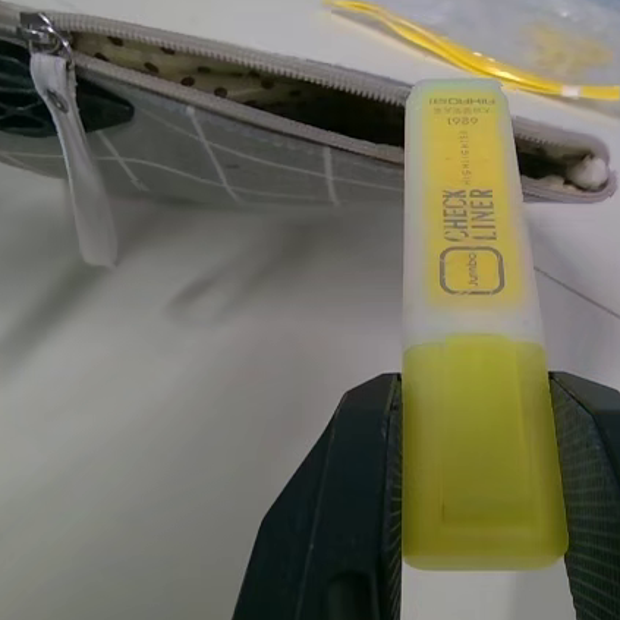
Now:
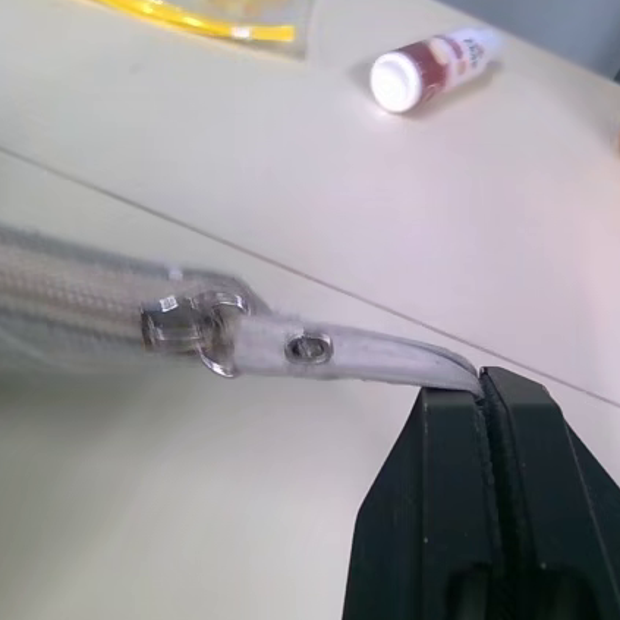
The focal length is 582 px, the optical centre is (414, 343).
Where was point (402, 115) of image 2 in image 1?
out of view
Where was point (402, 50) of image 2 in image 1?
out of view
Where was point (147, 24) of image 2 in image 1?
[486, 82]
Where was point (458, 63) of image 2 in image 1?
out of view
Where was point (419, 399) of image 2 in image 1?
on the gripper
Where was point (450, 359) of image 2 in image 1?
moved
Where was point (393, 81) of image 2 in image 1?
out of view
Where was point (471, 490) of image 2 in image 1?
on the gripper
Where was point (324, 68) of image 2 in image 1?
out of view
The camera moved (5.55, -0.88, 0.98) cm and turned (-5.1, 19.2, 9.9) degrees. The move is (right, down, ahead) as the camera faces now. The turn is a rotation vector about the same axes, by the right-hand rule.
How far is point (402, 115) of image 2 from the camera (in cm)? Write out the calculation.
In image 1: out of view, so can't triangulate
Estimated depth ~ 40.2 cm
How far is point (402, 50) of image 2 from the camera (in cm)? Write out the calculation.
In image 1: out of view, so can't triangulate
Estimated depth ~ 38.8 cm
